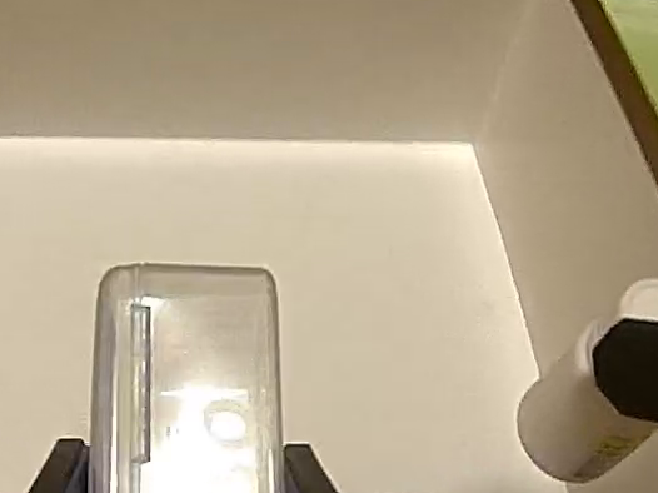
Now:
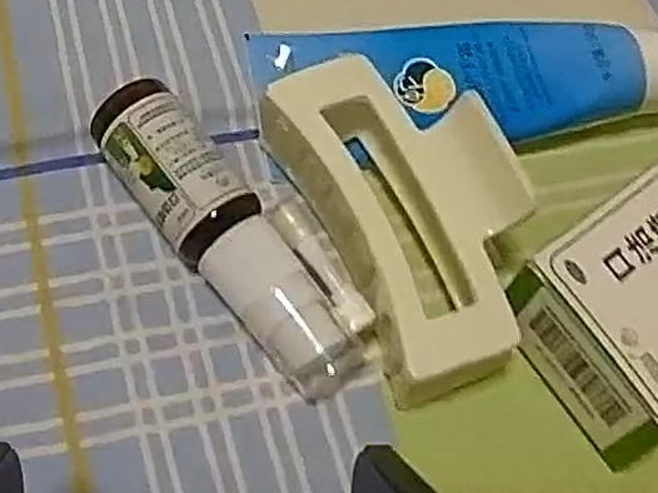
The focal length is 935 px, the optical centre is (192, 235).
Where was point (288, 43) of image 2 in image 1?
out of view
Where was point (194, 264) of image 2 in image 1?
out of view
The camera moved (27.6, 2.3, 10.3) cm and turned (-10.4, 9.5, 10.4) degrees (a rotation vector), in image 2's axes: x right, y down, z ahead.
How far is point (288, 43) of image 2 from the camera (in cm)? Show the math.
In image 1: out of view, so can't triangulate
Depth: about 26.5 cm
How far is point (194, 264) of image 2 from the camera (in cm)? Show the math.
In image 1: out of view, so can't triangulate
Depth: about 22.7 cm
